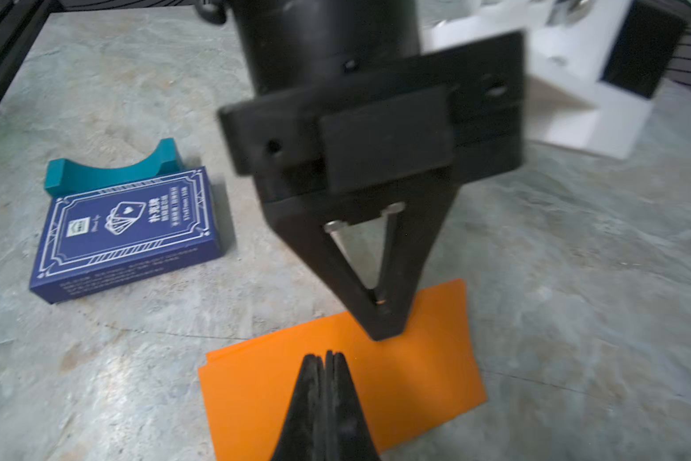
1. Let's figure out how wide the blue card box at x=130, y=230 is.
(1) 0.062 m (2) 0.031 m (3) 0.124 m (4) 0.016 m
(1) 0.062 m
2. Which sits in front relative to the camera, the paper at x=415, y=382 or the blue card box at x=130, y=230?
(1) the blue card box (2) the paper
(2) the paper
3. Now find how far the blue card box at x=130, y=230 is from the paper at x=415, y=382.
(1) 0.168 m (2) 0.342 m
(1) 0.168 m
